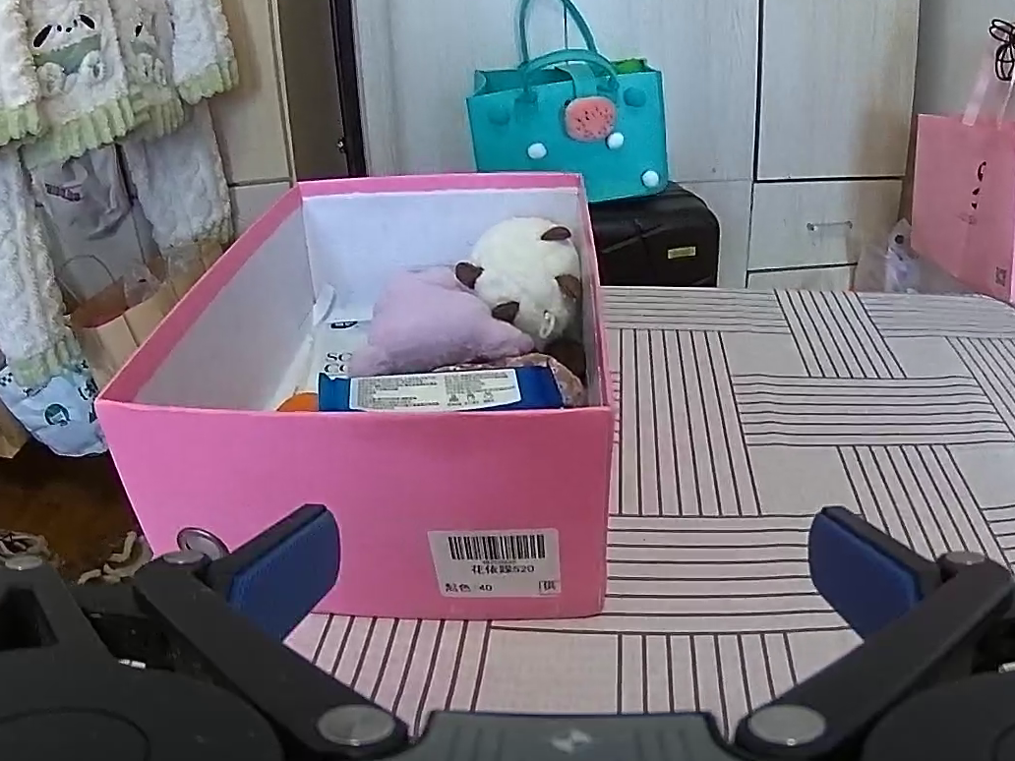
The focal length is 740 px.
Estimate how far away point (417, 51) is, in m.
1.139
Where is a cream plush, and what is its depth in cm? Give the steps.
Location: (529, 265)
Edge pixels: (510, 301), (567, 229)
Apparent size = √((567 - 510)² + (301 - 229)²) = 92 px
True size ≈ 5.9 cm
Depth = focal length · true size / apparent size = 740 · 5.9 / 92 = 47.5 cm
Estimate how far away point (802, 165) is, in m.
1.334
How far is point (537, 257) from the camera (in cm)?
45.6
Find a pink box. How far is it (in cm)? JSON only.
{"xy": [366, 463], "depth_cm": 25.0}
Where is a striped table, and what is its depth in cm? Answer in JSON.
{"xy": [858, 424], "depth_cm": 42.1}
